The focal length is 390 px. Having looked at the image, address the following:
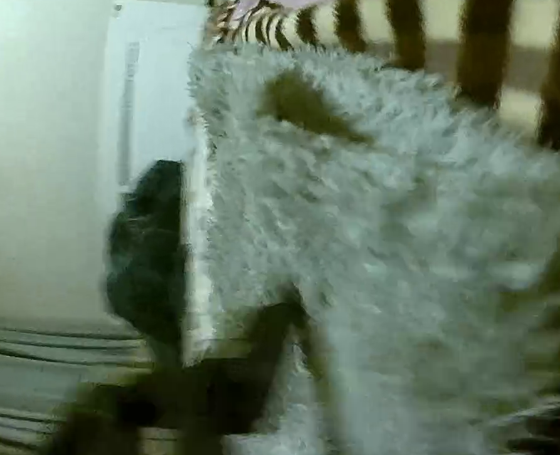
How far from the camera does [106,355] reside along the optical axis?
2.354 meters

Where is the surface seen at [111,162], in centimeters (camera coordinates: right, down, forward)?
(-96.3, -33.0, 200.2)

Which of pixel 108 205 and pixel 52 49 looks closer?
pixel 52 49

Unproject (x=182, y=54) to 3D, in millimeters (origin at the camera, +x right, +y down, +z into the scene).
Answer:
(-526, -840, 1759)

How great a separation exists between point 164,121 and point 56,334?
1.728m

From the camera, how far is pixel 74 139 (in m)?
1.923

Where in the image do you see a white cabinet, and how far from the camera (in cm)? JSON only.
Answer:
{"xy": [148, 89], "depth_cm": 183.0}

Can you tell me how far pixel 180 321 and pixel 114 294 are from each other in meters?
0.312

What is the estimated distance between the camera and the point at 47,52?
1649 millimetres

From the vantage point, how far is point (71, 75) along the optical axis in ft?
5.735

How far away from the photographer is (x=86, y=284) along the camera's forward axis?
2.379 meters

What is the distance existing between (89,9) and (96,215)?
1.173 meters

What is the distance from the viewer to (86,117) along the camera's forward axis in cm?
188.2

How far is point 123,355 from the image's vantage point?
2397 mm

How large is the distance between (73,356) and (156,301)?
4.443ft

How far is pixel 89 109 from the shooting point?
186.4 centimetres
